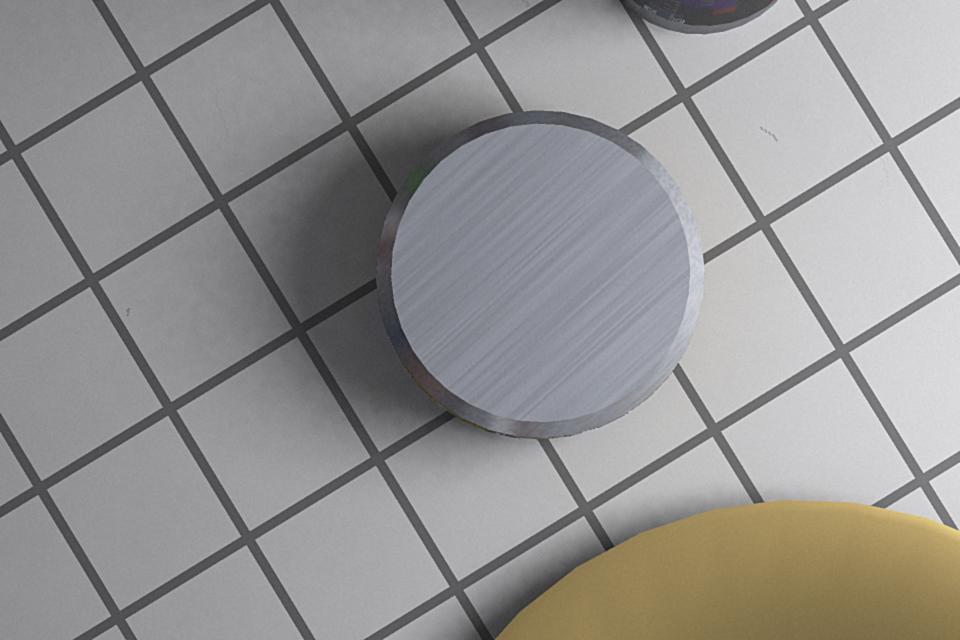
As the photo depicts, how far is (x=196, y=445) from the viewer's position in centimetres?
74.9

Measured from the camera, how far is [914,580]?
0.736m

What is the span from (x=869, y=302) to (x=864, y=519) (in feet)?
0.197

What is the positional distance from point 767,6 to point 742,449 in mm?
119

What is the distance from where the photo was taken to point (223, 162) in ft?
2.470

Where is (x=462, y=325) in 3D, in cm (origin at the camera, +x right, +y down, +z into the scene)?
(-0.4, 0.1, 71.6)

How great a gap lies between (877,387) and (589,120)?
0.358 ft

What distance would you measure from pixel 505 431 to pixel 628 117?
0.319 ft

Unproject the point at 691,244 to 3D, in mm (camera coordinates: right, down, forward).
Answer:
(55, -19, 719)

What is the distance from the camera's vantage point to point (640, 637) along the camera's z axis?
2.414 ft

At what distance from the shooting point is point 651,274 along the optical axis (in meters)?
0.717

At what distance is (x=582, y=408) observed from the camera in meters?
0.715

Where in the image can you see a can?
[539,274]

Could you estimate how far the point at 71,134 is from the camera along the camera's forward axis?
0.753 metres

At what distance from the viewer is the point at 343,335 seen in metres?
0.751
